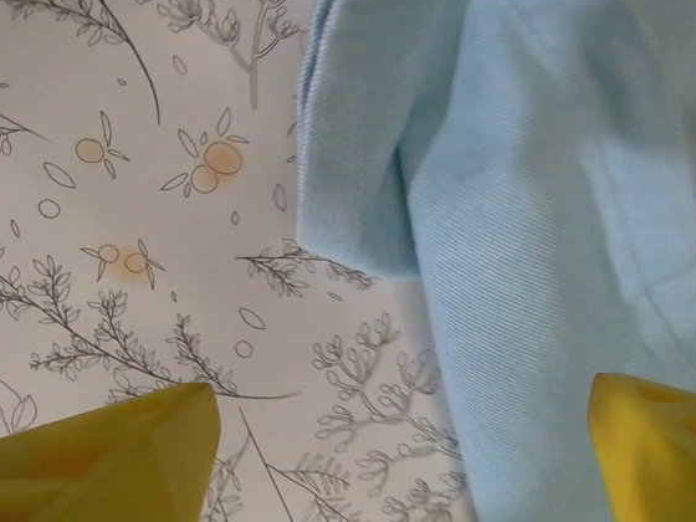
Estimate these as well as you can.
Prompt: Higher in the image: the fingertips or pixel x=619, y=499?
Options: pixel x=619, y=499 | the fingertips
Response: the fingertips

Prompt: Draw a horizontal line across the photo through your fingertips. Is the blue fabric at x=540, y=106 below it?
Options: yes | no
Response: no

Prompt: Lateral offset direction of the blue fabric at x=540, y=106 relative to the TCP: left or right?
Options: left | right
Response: right

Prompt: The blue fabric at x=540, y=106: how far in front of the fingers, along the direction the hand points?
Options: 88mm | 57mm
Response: 88mm

